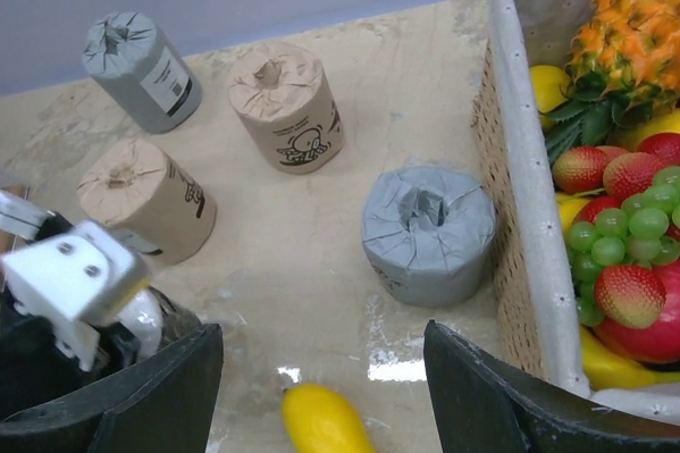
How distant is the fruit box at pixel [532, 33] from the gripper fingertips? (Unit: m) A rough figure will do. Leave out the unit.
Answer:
0.40
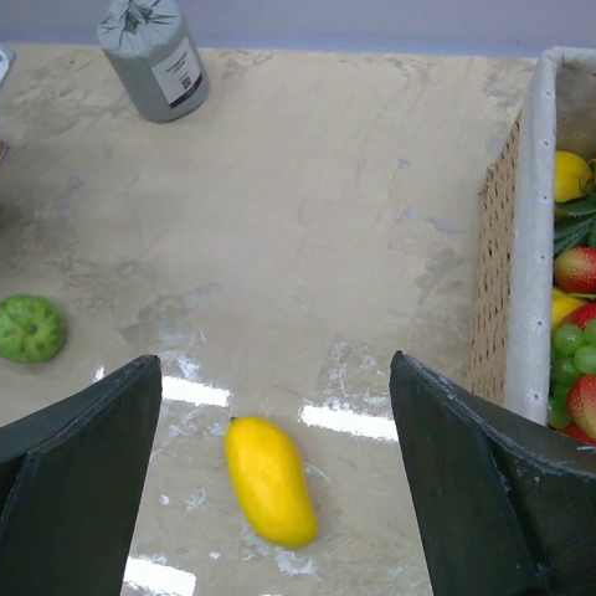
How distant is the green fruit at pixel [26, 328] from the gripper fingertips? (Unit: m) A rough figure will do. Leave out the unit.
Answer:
0.43
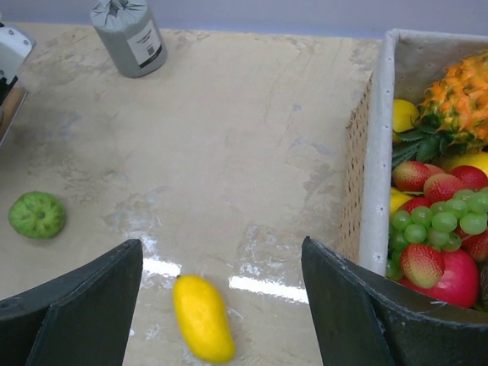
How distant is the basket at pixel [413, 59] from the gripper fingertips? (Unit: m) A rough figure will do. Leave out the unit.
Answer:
0.41
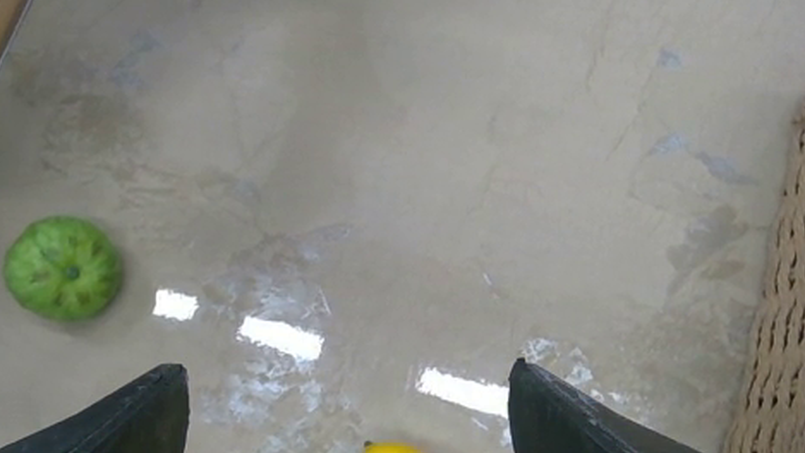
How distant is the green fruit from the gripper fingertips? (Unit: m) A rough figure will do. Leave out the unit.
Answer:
0.36
